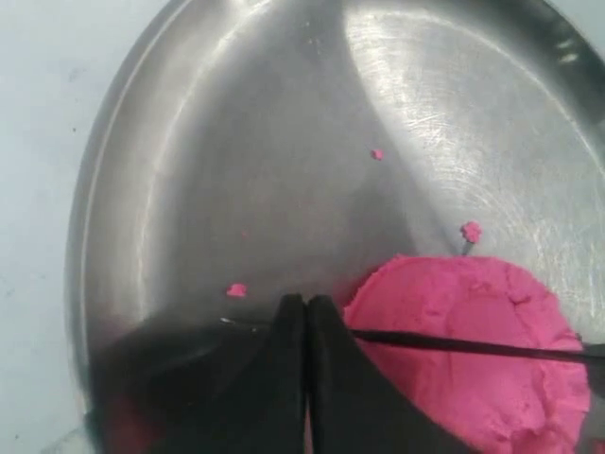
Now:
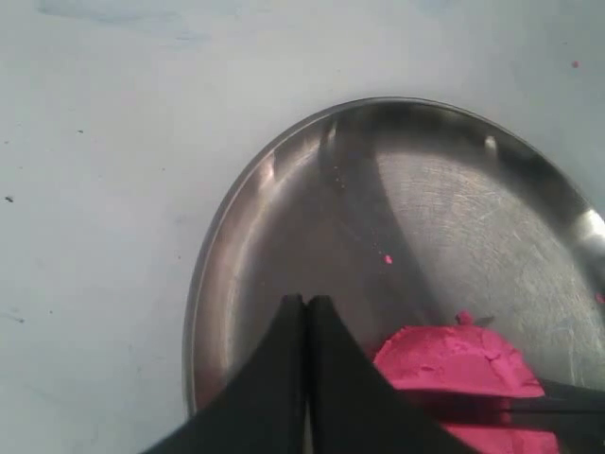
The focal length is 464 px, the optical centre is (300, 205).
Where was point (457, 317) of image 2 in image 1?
[462, 229]
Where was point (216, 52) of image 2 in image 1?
out of view
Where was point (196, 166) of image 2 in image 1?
[87, 1]
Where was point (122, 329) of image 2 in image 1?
out of view
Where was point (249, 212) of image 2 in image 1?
[176, 77]
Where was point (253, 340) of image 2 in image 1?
[185, 266]
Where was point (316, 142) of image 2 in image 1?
out of view
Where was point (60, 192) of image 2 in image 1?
out of view
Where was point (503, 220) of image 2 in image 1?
[519, 111]
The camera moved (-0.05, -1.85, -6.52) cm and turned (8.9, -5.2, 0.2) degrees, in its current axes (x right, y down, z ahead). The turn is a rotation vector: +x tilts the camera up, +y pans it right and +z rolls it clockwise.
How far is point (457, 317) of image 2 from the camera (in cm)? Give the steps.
Same point in image 1: (462, 229)
Lens distortion: small
With the camera's turn undone = (462, 229) rotated by (-8.9, 5.2, -0.2) degrees = (515, 304)
Parallax in x = 515 − 457 = 58 px
Pixels from centre = 515 − 300 = 215 px
Depth = (focal length × move right − pixels from centre × move ahead) / parallax = (464 × (-0.05) − 215 × (-6.52)) / 58 = (-23.2 − (-1401.8)) / 58 = 1378.6 / 58 = 23.8 cm
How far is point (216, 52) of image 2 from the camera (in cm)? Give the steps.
Same point in image 1: out of view, so can't triangulate
Estimated depth ≈ 24.5 cm
